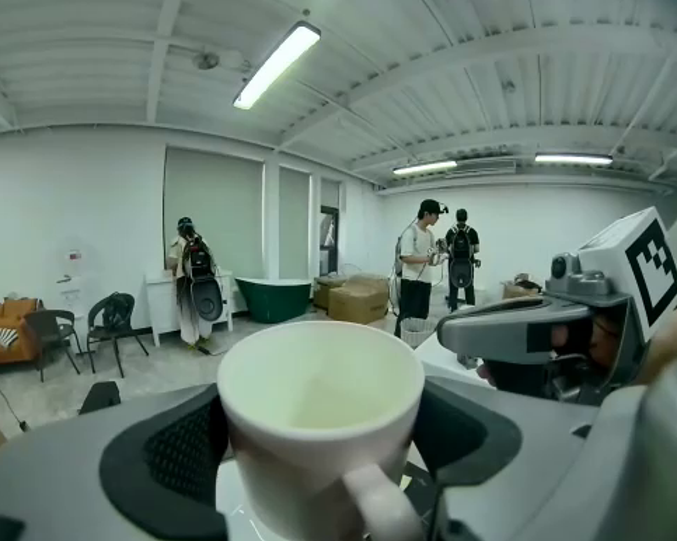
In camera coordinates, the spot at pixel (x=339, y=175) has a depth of 428.4 cm.
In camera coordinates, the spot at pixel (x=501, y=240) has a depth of 358.5 cm.
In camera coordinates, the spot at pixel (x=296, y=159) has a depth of 348.9 cm.
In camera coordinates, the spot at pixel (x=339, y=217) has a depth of 456.5 cm.
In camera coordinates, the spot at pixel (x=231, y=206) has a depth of 285.5 cm.
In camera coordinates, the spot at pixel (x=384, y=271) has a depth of 533.9 cm.
